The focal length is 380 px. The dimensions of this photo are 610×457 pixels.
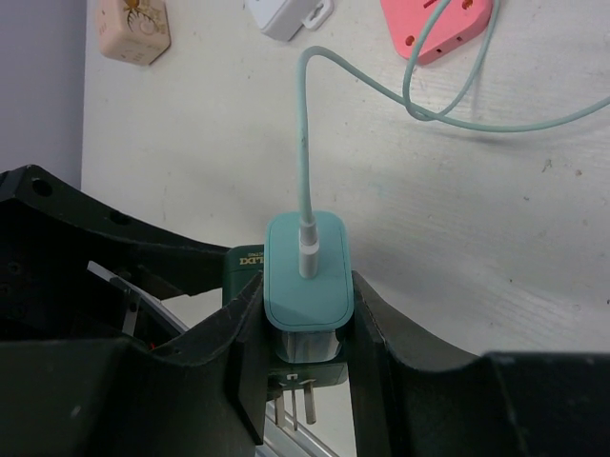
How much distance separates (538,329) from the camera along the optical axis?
0.697 ft

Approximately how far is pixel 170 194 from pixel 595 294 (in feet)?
1.353

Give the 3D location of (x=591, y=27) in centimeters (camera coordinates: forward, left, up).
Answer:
(18.4, -13.8, 10.3)

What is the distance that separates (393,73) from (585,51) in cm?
10.8

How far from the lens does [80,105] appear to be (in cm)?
60.9

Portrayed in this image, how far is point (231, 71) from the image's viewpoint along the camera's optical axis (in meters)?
0.356

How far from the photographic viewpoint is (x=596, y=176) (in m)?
0.189

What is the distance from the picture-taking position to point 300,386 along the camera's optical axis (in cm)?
16.2

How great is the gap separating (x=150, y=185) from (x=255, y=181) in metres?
0.197

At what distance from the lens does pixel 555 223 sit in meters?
0.203

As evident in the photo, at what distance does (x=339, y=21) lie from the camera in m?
0.275

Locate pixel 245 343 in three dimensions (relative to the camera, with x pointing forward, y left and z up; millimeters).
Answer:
(80, 14, -23)

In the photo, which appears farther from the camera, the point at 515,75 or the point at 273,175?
the point at 273,175

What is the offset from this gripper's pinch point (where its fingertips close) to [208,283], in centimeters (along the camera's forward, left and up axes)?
(5.5, 5.6, -0.9)

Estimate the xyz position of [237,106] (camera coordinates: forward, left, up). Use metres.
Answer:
(0.355, 0.071, 0.122)

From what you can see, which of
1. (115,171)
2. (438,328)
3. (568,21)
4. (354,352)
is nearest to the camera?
(354,352)

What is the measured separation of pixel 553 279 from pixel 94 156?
2.011 ft

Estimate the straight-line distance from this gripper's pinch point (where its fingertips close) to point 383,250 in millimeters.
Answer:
133

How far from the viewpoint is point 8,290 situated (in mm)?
145

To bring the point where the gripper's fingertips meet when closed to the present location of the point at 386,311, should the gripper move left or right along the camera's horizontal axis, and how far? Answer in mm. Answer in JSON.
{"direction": "right", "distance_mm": 21}

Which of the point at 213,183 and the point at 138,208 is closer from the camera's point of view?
the point at 213,183

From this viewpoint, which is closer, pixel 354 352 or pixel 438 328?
pixel 354 352

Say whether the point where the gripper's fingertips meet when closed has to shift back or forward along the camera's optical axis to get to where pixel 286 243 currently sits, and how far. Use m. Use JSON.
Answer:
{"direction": "back", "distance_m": 0.024}

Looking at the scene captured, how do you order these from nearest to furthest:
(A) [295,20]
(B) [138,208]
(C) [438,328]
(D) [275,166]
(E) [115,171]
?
(C) [438,328] → (A) [295,20] → (D) [275,166] → (B) [138,208] → (E) [115,171]

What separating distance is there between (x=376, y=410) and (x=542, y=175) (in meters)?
0.188

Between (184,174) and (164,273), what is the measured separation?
0.253 m

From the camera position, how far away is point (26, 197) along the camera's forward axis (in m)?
0.151
